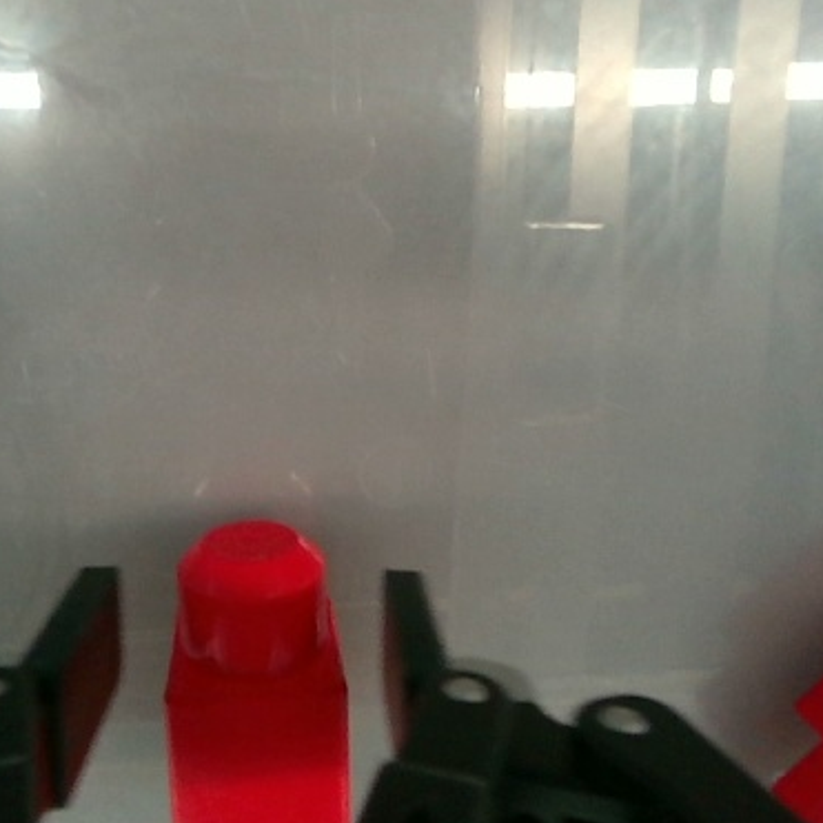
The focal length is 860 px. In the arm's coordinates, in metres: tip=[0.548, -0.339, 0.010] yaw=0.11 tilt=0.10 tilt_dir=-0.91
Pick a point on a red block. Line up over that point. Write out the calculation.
Red block: at (258, 697)
Where the gripper would land: (248, 649)
Error right in the image ≈ 0.003 m
Error up in the image ≈ 0.005 m, after correcting for the viewing angle (in raw pixels, the point is below the landing spot)
Image right, in the arm's axes = (cos(yaw), sin(yaw)) = (cos(0.11), sin(0.11)) = (0.994, 0.110)
Image up, in the arm's axes = (-sin(yaw), cos(yaw)) = (-0.110, 0.994)
Move = error right × image right + error up × image up = 0.003 × (0.994, 0.110) + 0.005 × (-0.110, 0.994) = (0.002, 0.005) m
Target = tip + move = (0.548, -0.339) + (0.002, 0.005) = (0.550, -0.334) m
Length of the move = √(0.002² + 0.005²) = 0.005 m
Already lined up (within 0.02 m)? 0.005 < 0.02, so yes
